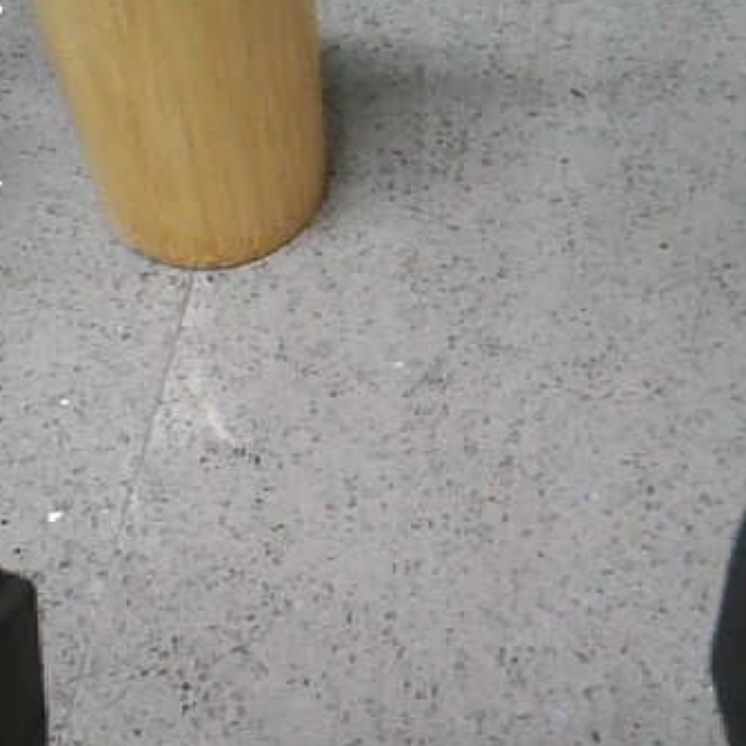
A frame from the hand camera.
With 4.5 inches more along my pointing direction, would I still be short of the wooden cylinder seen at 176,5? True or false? True.
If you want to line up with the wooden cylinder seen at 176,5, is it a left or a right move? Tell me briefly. From the hand's current position, the wooden cylinder seen at 176,5 is to the left.
